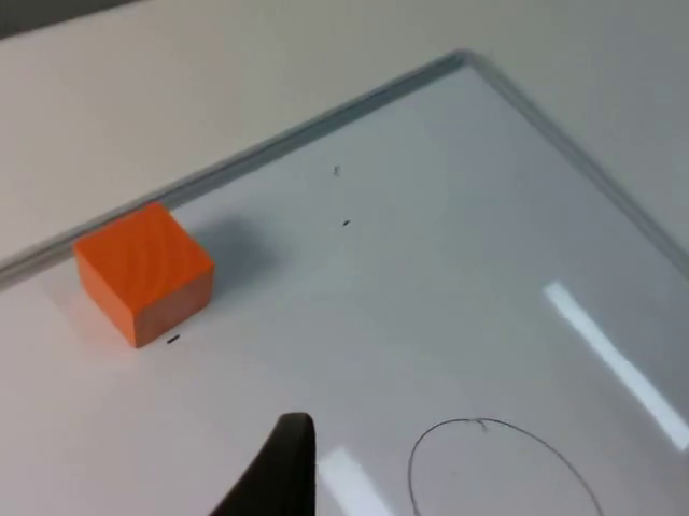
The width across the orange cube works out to 2.5 in.
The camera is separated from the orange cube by 13.1 in.
